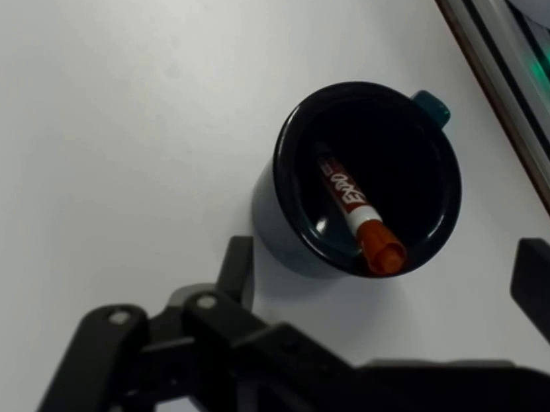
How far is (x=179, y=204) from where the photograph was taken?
1.036 feet

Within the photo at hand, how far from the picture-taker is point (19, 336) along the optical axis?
283 mm

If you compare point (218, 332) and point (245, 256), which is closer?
point (218, 332)

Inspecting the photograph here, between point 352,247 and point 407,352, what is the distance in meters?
0.12

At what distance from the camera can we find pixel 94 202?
12.04 inches

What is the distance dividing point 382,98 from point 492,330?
0.19 m

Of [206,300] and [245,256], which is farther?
[245,256]

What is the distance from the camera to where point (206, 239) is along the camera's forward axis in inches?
12.40

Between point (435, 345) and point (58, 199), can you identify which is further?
point (435, 345)

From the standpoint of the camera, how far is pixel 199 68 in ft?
1.11

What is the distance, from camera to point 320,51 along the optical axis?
0.36 m

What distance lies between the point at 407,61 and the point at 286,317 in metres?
0.21

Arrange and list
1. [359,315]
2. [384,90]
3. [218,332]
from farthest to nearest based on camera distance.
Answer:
[359,315] > [384,90] > [218,332]

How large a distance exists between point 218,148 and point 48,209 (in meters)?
0.11

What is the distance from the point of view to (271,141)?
33.7cm

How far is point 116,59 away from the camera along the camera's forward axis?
1.072 ft

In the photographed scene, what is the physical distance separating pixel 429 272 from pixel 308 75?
0.17 metres

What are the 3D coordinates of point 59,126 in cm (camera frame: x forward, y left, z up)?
(31.1, 13.6, 5.0)

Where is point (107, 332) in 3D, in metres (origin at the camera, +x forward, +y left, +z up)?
(0.104, 0.035, -0.027)

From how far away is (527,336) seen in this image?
0.34m

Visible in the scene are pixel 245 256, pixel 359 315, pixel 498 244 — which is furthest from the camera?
pixel 498 244

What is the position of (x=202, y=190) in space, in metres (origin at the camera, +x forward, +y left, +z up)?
(0.321, 0.048, 0.010)

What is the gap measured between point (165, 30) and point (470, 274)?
27.6cm
